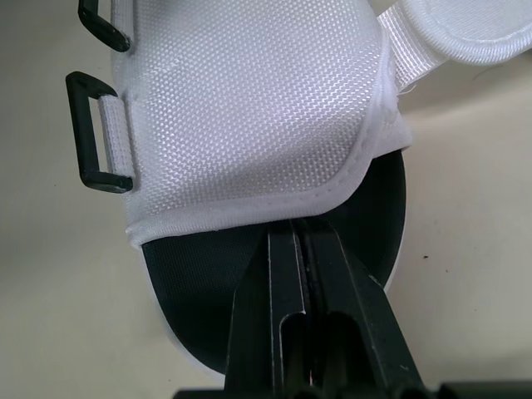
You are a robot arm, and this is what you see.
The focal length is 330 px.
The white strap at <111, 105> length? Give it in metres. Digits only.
0.025
